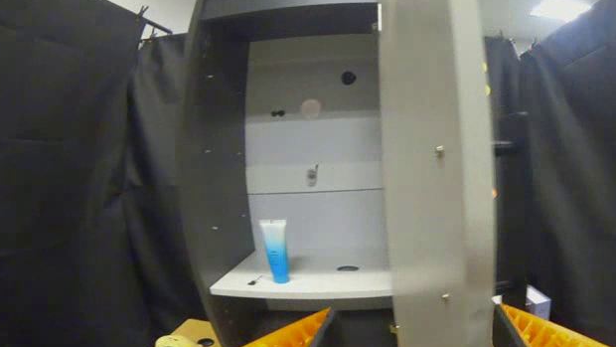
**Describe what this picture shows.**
A robot's gripper with orange fingers faces an open grey cabinet that holds a tube, with black curtains hanging around it.

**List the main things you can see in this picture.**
A grey cabinet with an open door, a shelf, a blue and white tube, black curtains, a ceiling light and orange gripper fingers.

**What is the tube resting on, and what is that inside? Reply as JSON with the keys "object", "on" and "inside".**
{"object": "tube", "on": "white shelf", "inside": "cabinet"}

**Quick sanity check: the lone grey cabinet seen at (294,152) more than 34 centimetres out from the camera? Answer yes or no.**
yes

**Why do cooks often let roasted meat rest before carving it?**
Resting helps the meat keep more of its juices when it is cut.

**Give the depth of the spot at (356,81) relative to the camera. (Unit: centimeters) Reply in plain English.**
Roughly 74.3 centimetres.

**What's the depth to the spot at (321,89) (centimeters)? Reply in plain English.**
Estimated at 75.9 centimetres.

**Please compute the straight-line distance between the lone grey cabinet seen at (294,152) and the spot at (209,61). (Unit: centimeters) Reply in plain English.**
Just about 32.4 centimetres.

